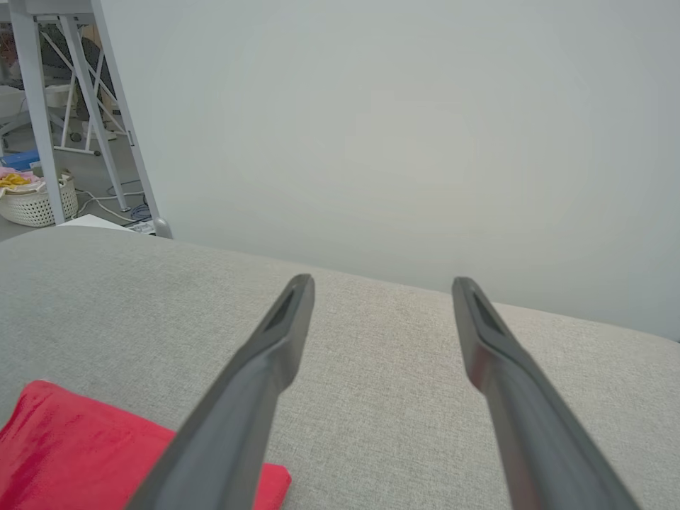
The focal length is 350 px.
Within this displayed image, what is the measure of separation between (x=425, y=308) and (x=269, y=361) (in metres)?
0.382

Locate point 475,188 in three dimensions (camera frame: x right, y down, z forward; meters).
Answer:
(0.231, -0.114, 0.573)

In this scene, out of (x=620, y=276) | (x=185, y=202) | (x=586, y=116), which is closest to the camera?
(x=586, y=116)

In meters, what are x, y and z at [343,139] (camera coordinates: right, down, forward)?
(0.006, -0.207, 0.620)

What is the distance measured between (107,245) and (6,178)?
120.7 centimetres

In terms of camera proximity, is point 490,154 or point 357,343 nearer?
point 357,343

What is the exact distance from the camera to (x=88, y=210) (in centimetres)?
153.0

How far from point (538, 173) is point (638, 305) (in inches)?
12.27

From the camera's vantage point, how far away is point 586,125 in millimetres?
465

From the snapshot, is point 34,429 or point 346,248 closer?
point 34,429

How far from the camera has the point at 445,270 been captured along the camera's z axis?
0.674m

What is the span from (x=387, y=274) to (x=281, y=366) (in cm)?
66.1

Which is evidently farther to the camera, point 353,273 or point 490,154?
point 353,273

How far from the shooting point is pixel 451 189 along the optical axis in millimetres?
590

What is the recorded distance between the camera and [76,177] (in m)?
1.848

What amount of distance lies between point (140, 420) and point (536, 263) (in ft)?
2.008

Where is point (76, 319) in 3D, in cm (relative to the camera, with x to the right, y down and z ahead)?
(-29.3, 7.2, 40.6)

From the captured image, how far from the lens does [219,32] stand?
60.6 cm

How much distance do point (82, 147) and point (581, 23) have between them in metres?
2.653

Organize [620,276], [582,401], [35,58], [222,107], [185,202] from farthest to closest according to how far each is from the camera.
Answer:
1. [35,58]
2. [185,202]
3. [222,107]
4. [620,276]
5. [582,401]

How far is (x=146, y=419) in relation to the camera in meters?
0.300

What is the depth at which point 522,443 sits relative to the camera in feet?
0.200

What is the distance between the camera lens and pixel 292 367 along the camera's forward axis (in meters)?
0.086
